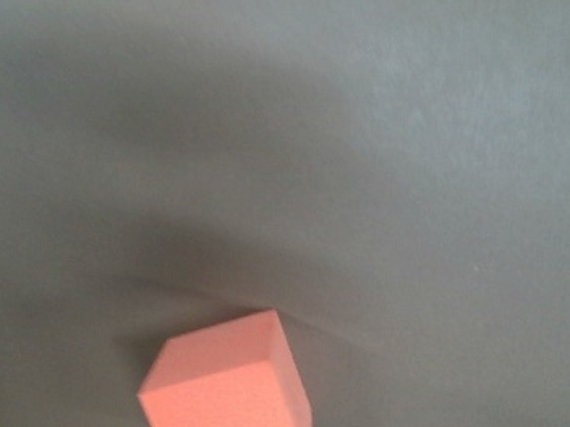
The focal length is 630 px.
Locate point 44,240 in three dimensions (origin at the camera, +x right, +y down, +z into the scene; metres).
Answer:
(-0.123, 0.014, 0.311)

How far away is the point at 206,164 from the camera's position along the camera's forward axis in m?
0.300

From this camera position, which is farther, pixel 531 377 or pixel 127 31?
pixel 531 377

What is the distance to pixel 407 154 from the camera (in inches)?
11.63

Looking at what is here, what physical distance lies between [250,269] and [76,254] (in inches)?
3.50

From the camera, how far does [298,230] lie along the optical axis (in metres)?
0.305

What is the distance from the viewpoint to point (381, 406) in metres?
0.320

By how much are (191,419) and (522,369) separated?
165 millimetres

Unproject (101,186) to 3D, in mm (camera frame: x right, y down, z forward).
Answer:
(-91, -13, 305)

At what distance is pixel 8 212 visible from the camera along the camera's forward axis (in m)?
0.309

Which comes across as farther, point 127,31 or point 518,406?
point 518,406

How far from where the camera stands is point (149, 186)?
0.304m

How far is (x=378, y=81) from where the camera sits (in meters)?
0.290

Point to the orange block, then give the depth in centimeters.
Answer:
(230, 411), 25.9 centimeters

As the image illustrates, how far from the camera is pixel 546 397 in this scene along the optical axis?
1.033ft

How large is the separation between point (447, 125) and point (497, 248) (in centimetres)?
6.3

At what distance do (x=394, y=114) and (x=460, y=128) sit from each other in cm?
3.0
